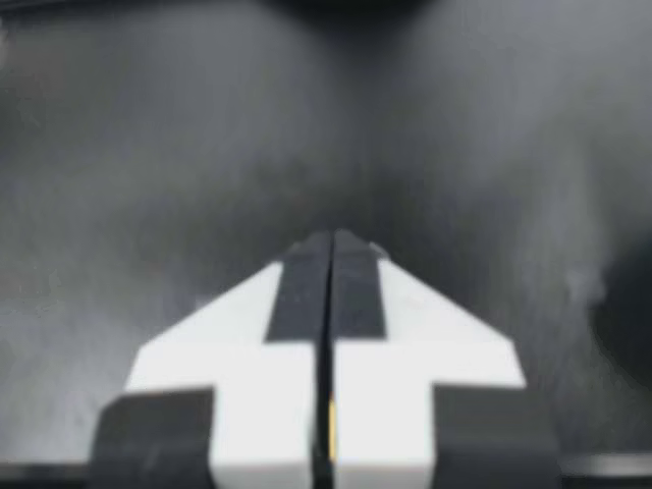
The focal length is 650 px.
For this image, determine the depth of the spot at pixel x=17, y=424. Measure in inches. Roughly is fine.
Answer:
14 in from the camera.
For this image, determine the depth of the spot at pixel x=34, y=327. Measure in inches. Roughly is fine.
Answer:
15 in from the camera.
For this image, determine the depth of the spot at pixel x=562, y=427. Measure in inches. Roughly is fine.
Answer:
13 in from the camera.
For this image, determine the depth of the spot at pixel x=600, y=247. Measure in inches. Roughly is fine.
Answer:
15 in from the camera.
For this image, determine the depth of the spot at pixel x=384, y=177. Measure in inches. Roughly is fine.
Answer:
17 in from the camera.
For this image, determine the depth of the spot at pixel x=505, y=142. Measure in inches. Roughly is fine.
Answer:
17 in from the camera.
